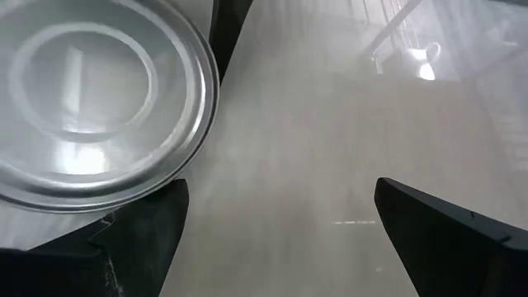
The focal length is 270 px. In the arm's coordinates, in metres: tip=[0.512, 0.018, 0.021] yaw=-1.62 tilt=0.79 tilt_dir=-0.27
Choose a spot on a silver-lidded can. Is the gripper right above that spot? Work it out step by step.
Silver-lidded can: pixel (109, 74)
Where the gripper would land: (270, 209)
Gap right in the image: about -0.080 m
Gap up in the image: about 0.049 m
Image right, in the arm's axes = (cos(yaw), sin(yaw)) = (cos(-1.62), sin(-1.62)) = (-0.049, -0.999)
Image up, in the arm's axes = (-sin(yaw), cos(yaw)) = (0.999, -0.049)
Move = gap right * image right + gap up * image up = -0.080 * (-0.049, -0.999) + 0.049 * (0.999, -0.049) = (0.053, 0.078) m
New position = tip + move = (0.512, 0.018) + (0.053, 0.078) = (0.565, 0.096) m
Length of the move = sqrt(0.053^2 + 0.078^2) = 0.094 m
Lined up (within 0.02 m)? 0.094 >= 0.02, so no
